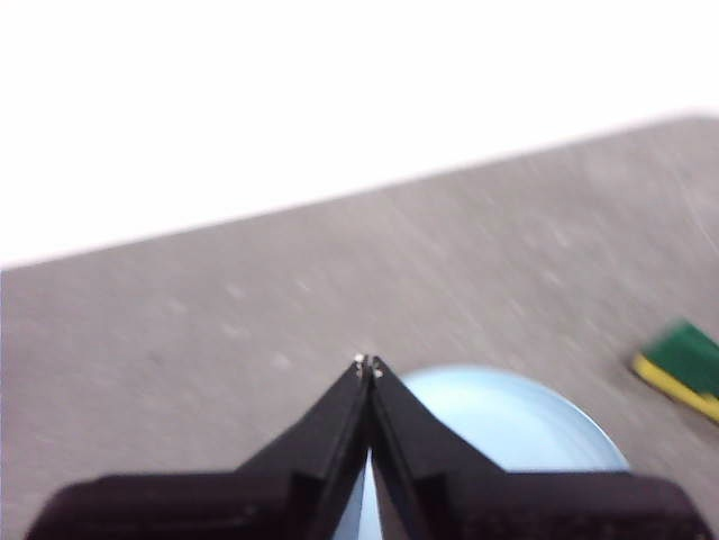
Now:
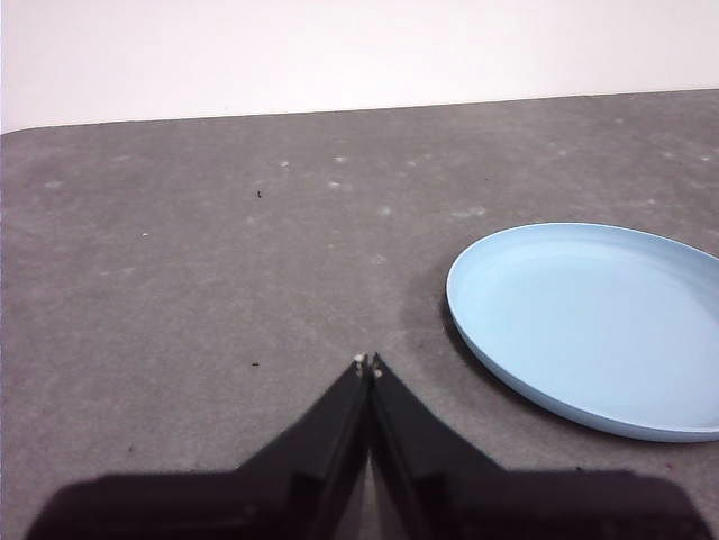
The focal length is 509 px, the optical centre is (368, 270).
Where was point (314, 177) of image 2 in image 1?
[204, 320]
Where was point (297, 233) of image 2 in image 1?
[189, 406]
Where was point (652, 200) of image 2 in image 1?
[512, 303]
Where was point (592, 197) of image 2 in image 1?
[462, 307]
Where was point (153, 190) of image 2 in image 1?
[39, 369]
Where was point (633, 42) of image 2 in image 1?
[490, 117]
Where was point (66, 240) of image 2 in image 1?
out of view
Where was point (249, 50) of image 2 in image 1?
[124, 180]
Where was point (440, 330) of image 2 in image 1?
hidden
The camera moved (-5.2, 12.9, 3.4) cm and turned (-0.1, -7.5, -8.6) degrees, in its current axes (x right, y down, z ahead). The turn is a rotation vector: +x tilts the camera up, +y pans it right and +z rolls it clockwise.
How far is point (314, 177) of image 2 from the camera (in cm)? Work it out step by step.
In image 1: (204, 320)
Lens distortion: small
Without the rotation = (204, 320) rotated by (0.1, 7.5, 8.6) degrees = (269, 298)
Shift in y = 298 - 177 = 121 px
Pixels from centre = 298 - 270 = 28 px
Depth = (focal length * move down - pixels from centre * move ahead) / shift = (509 * 12.9 - 28 * 3.4) / 121 = (6566.1 - 95.2) / 121 = 6470.9 / 121 = 53.5 cm
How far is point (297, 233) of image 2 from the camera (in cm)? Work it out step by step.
In image 1: (189, 406)
Lens distortion: small
Without the rotation = (189, 406) rotated by (0.1, 7.5, 8.6) degrees = (244, 378)
Shift in y = 378 - 233 = 145 px
Pixels from centre = 378 - 270 = 108 px
Depth = (focal length * move down - pixels from centre * move ahead) / shift = (509 * 12.9 - 108 * 3.4) / 145 = (6566.1 - 367.2) / 145 = 6198.9 / 145 = 42.8 cm
